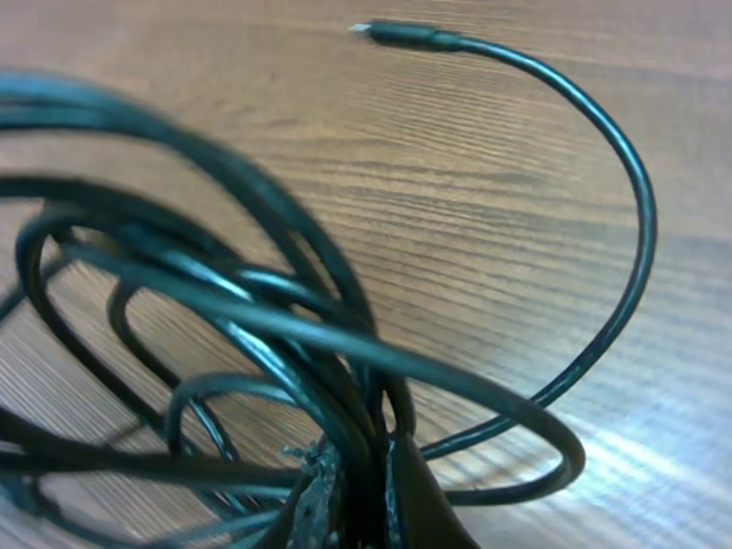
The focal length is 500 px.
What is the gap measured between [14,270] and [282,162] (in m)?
0.246

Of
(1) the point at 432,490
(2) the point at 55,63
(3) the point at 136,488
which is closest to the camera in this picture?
(1) the point at 432,490

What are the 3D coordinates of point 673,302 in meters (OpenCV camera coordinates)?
(0.147, 0.013, 0.230)

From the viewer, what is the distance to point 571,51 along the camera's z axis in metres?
0.318

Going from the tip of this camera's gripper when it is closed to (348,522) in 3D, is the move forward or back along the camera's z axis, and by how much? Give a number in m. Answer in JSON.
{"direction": "back", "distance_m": 0.035}

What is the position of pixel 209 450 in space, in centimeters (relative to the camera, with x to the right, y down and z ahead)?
(-8.7, 9.8, 28.0)

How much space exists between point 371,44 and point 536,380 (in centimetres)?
28.8

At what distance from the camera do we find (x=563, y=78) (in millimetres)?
309

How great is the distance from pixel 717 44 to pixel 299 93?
0.281m

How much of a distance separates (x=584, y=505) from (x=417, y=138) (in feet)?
0.765

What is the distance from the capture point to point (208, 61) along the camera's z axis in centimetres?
45.3

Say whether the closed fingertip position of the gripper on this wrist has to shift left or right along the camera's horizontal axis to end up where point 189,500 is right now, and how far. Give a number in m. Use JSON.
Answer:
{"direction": "left", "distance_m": 0.098}

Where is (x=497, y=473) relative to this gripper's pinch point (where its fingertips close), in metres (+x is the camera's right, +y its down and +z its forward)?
(0.058, 0.057, 0.130)

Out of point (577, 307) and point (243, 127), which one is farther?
point (243, 127)

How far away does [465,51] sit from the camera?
35.0cm

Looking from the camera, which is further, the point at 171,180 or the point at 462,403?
the point at 171,180

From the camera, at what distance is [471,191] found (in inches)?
11.66

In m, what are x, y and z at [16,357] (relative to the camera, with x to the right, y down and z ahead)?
(-0.255, 0.060, 0.366)

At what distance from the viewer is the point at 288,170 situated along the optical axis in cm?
35.6

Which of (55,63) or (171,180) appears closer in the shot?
(171,180)

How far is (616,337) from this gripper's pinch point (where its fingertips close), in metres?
0.176

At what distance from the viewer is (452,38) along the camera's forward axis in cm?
35.8

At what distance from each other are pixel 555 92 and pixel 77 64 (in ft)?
1.641

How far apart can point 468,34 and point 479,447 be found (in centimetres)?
28.6

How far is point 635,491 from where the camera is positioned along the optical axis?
20.4 centimetres

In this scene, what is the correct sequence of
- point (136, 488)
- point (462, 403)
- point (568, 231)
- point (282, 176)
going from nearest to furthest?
point (462, 403) → point (568, 231) → point (136, 488) → point (282, 176)

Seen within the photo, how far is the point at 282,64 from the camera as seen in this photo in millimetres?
414
